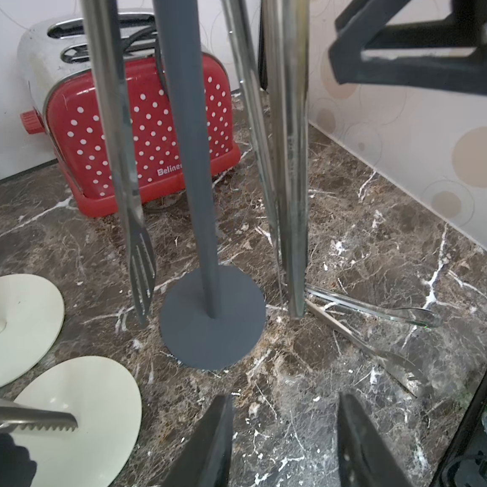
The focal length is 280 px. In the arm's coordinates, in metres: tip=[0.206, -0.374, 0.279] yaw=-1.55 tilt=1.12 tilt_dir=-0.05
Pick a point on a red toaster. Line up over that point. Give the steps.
Red toaster: pixel (63, 116)
Where the gripper would land: (248, 456)
Error right in the image ≈ -0.242 m
Error up in the image ≈ 0.295 m
Image right, in the arm's axes = (cos(yaw), sin(yaw)) = (cos(-1.55), sin(-1.55)) = (0.021, -1.000)
Image up, in the arm's axes = (-sin(yaw), cos(yaw)) = (1.000, 0.021)
Move = error right × image right + error up × image up = -0.242 × (0.021, -1.000) + 0.295 × (1.000, 0.021) = (0.290, 0.248) m
Target = tip + move = (0.206, -0.374) + (0.290, 0.248) = (0.496, -0.126) m
Length of the move = √(0.290² + 0.248²) = 0.382 m
Lined up already (within 0.02 m)? 0.382 ≥ 0.02, so no
